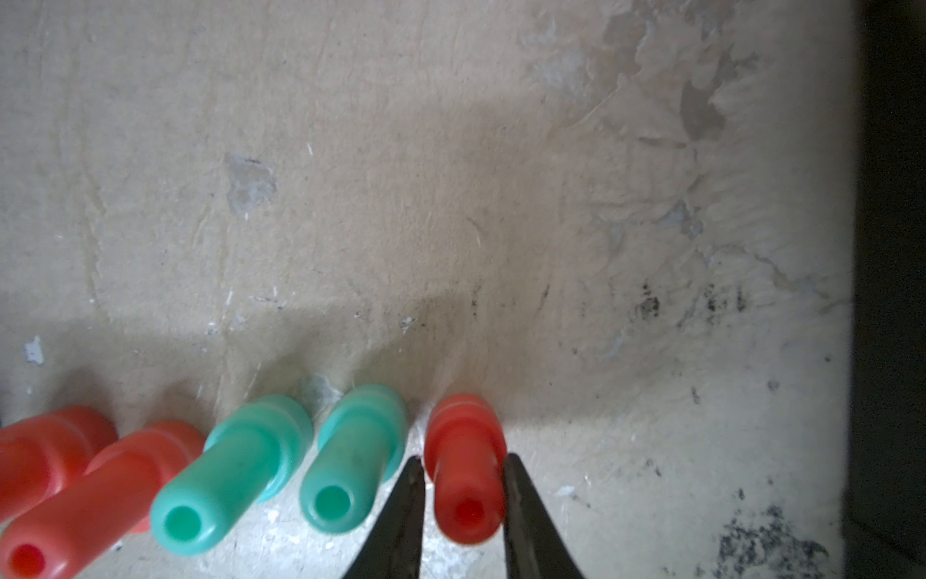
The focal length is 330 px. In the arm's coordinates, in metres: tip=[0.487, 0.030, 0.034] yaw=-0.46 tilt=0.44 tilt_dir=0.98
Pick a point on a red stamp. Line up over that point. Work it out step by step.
Red stamp: at (466, 465)
Where the gripper would land: (463, 473)
Offset right in the picture ≈ 0.000 m
Offset up in the picture ≈ 0.008 m
Picture right, in the arm's axes = (cos(yaw), sin(yaw)) = (cos(-0.46), sin(-0.46)) = (0.896, -0.444)
Picture up, in the arm's axes = (-sin(yaw), cos(yaw)) = (0.444, 0.896)
Move = offset right × picture right + offset up × picture up = 0.000 × (0.896, -0.444) + 0.008 × (0.444, 0.896) = (0.004, 0.007) m
Goal = tip + move = (0.487, 0.030) + (0.004, 0.007) = (0.491, 0.037) m
Distance to move = √(0.004² + 0.007²) = 0.008 m
Lined up before moving (within 0.02 m)? 0.008 < 0.02, so yes
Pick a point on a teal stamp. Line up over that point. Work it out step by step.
Teal stamp: at (351, 461)
Where the gripper would land: (463, 473)
Offset right in the picture ≈ -0.029 m
Offset up in the picture ≈ 0.011 m
Picture right, in the arm's axes = (cos(yaw), sin(yaw)) = (cos(-0.46), sin(-0.46)) = (0.896, -0.444)
Picture up, in the arm's axes = (-sin(yaw), cos(yaw)) = (0.444, 0.896)
Move = offset right × picture right + offset up × picture up = -0.029 × (0.896, -0.444) + 0.011 × (0.444, 0.896) = (-0.021, 0.023) m
Goal = tip + move = (0.487, 0.030) + (-0.021, 0.023) = (0.466, 0.053) m
Distance to move = √((-0.021)² + 0.023²) = 0.031 m
Lined up before moving (within 0.02 m)? 0.031 ≥ 0.02, so no
